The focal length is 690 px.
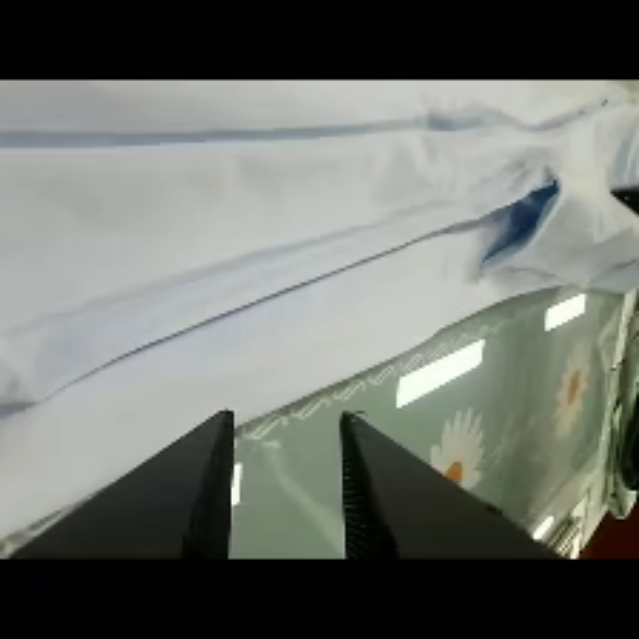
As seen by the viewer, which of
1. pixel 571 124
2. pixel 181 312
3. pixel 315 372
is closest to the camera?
pixel 181 312

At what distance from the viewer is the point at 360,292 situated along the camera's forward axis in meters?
0.349

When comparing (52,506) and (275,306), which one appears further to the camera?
(275,306)

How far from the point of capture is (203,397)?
0.890 ft

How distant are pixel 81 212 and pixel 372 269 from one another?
178 mm

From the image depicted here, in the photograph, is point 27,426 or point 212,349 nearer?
point 27,426

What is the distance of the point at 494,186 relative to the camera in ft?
1.475

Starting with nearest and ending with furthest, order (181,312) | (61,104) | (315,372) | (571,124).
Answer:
(61,104) < (181,312) < (315,372) < (571,124)

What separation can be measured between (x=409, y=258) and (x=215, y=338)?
153 millimetres

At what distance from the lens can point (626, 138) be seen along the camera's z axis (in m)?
0.671

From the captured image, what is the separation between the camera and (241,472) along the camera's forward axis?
30.0cm

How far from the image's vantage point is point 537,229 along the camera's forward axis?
1.665ft

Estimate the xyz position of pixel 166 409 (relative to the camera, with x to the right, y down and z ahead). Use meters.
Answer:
(-0.049, 0.030, 0.257)

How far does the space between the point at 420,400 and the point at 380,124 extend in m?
0.181

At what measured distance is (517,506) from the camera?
0.636 metres

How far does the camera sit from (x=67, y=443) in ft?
0.732

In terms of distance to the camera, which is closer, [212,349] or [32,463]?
[32,463]

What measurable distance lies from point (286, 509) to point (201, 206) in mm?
159

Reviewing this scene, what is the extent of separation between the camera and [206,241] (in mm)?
255

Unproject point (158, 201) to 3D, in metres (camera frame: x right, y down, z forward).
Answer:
(-0.047, -0.044, 0.233)

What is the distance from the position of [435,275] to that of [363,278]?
80 millimetres

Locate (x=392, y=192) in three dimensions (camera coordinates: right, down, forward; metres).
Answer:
(0.049, -0.071, 0.352)

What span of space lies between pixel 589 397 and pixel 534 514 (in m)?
0.170
